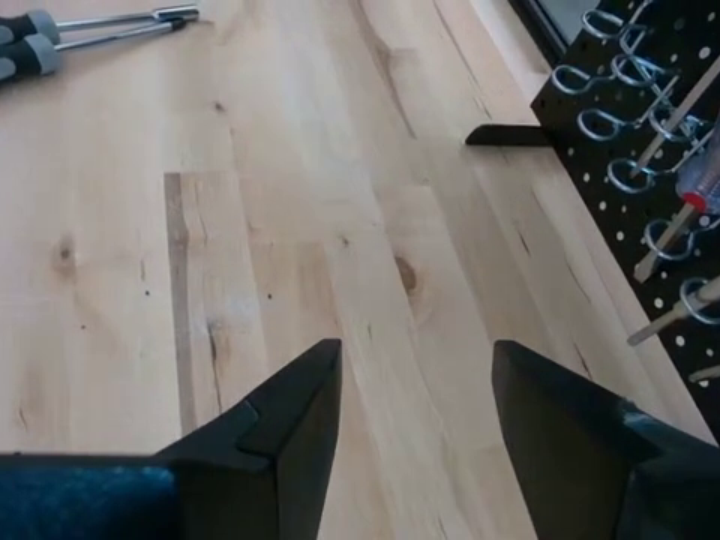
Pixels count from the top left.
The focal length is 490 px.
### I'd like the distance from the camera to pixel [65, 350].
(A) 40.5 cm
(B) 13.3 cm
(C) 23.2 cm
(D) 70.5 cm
(C) 23.2 cm

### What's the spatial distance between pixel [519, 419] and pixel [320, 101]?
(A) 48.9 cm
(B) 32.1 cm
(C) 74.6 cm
(B) 32.1 cm

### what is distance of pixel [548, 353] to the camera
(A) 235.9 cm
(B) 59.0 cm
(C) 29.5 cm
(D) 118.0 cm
(C) 29.5 cm

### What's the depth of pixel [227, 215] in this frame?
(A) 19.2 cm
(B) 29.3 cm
(B) 29.3 cm

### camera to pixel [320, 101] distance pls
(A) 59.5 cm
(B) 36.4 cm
(B) 36.4 cm

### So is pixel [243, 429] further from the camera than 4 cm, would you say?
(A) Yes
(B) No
(A) Yes

